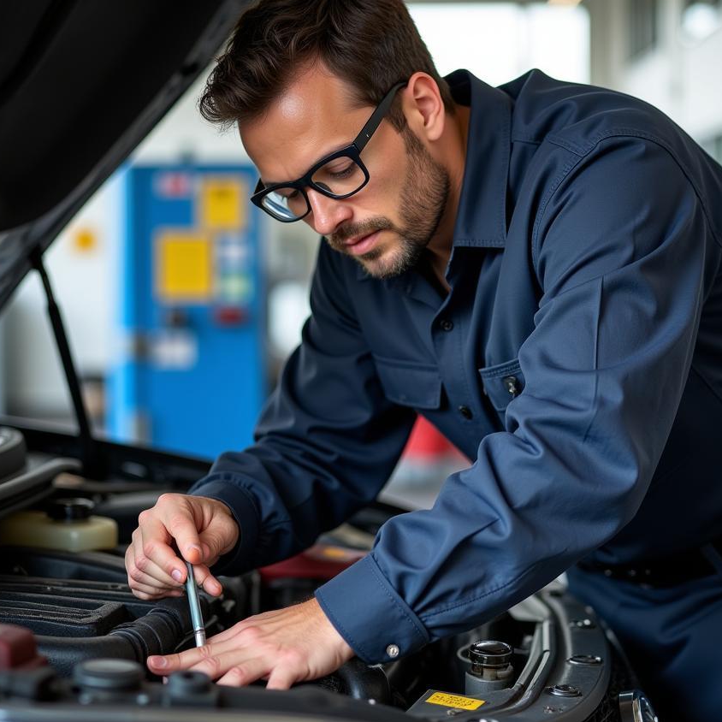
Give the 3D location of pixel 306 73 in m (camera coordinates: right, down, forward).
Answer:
(-0.07, -0.37, 1.29)

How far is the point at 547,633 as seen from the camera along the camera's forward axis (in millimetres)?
1288

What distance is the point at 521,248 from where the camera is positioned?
1.28 meters

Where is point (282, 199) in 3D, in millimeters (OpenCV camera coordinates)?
(-108, -222, 1385)

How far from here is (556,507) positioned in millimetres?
973

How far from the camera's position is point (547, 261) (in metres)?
1.15

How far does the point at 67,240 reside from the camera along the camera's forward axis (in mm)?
10079

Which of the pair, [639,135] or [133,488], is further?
[133,488]

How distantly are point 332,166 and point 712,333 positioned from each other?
55 cm

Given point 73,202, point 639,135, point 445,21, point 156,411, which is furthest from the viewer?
point 445,21

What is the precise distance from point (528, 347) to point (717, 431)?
1.38 ft

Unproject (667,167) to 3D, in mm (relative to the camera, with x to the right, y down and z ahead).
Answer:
(352, -222, 1155)

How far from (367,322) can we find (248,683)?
0.71m

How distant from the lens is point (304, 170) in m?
1.30

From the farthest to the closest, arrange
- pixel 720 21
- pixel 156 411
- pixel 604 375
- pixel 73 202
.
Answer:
pixel 720 21 → pixel 156 411 → pixel 73 202 → pixel 604 375

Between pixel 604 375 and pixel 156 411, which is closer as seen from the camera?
pixel 604 375

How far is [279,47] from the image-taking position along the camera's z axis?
1.30m

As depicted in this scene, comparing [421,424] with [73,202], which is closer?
[73,202]

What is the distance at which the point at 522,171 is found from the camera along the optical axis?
4.41 ft

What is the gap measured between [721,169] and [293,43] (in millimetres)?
606

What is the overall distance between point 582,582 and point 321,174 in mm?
779

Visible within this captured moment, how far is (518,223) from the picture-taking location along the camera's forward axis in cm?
128

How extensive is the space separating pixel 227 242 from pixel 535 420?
5.36 metres
